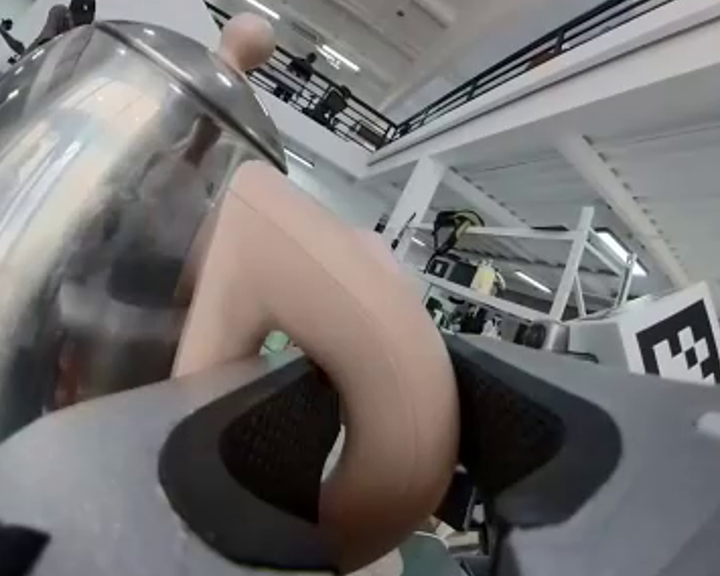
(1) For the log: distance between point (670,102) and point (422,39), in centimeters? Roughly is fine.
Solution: 604 centimeters
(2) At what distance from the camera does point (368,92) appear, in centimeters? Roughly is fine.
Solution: 738 centimeters
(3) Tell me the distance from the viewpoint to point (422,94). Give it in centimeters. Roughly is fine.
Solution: 560 centimeters
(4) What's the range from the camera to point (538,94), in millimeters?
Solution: 1650 millimeters
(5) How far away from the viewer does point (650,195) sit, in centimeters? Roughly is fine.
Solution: 202 centimeters
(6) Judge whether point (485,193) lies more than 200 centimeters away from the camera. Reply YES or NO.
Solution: YES
